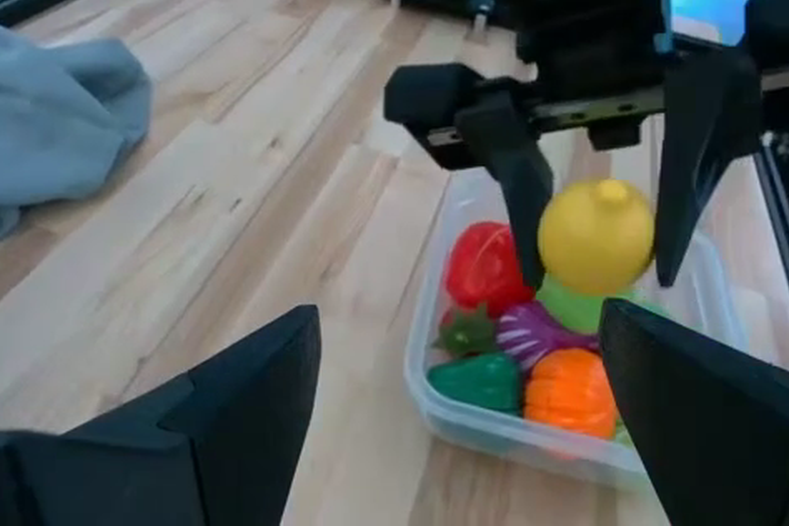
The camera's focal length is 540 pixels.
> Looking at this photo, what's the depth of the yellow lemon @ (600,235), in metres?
0.195 m
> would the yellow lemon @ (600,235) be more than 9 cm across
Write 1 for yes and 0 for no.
0
